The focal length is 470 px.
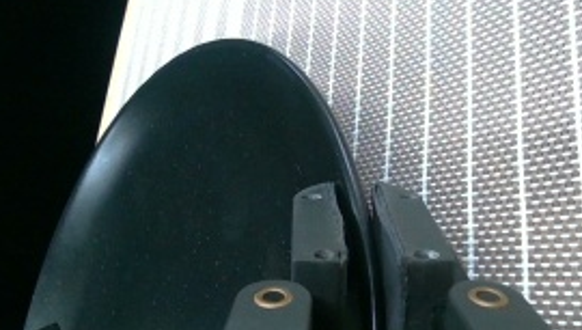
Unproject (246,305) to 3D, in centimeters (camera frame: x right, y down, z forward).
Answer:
(-0.6, 2.0, 6.7)

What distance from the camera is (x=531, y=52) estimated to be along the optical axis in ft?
0.361

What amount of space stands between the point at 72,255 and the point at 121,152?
0.057 m

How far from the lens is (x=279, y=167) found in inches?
6.14

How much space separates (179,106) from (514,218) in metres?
0.147

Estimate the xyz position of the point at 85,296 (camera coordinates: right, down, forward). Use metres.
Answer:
(-0.098, 0.063, 0.224)

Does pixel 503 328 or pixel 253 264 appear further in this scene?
pixel 253 264

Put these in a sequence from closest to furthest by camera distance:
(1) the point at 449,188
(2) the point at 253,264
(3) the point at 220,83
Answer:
1. (1) the point at 449,188
2. (2) the point at 253,264
3. (3) the point at 220,83

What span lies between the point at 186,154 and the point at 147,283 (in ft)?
0.190

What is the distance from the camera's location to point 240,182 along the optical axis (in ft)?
0.569

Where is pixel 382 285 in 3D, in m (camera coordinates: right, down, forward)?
(0.017, 0.022, 0.084)

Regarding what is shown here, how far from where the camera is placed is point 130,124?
22.7 centimetres

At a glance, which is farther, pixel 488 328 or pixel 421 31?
pixel 421 31

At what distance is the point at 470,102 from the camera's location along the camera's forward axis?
11.8 cm

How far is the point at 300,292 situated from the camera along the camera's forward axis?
7.0cm

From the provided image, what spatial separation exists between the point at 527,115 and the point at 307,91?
0.189ft

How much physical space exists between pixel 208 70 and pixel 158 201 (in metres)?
0.063

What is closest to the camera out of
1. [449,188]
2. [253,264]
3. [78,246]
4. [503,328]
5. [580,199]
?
[503,328]

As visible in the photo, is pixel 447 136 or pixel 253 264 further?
pixel 253 264

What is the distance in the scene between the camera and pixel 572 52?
10.3 cm

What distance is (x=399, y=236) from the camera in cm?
8.0

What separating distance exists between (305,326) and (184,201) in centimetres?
14.3

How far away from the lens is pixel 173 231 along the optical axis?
0.198 m
